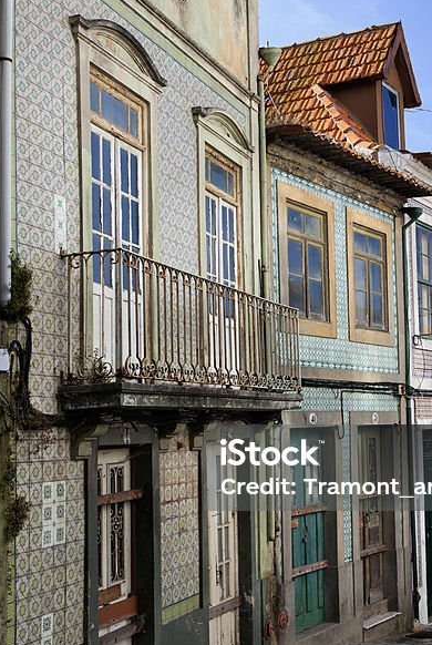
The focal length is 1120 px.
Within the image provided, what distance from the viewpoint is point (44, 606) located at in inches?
326

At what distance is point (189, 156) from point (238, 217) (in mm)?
1545

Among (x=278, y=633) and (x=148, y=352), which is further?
(x=278, y=633)

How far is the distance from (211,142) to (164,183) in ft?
4.91

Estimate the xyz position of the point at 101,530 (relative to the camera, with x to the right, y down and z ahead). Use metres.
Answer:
(-0.97, 1.76, 9.71)

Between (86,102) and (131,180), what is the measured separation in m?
1.14

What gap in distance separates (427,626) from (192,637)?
7.66 metres

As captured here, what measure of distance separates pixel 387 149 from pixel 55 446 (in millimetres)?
10513

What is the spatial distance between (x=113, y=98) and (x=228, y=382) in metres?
2.84

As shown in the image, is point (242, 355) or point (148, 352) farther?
point (242, 355)

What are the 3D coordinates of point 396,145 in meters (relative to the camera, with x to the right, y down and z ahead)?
(3.00, -2.94, 18.52)

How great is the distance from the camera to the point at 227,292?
11798mm

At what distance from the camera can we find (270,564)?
43.0 feet

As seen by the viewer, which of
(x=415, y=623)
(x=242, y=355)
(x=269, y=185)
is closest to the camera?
(x=242, y=355)

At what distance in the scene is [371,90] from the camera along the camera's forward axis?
17.8m

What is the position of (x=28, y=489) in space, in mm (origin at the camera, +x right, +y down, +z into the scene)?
(-1328, 1180, 8126)

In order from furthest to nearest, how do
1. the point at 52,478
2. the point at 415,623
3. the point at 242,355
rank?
1. the point at 415,623
2. the point at 242,355
3. the point at 52,478

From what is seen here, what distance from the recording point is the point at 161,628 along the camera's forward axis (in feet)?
33.7

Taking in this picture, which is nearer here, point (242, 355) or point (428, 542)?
point (242, 355)

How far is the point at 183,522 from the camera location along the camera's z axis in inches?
434

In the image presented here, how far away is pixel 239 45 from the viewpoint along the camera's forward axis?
13099 millimetres

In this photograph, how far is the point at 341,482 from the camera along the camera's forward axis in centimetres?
1521

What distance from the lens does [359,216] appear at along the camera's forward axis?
1606cm
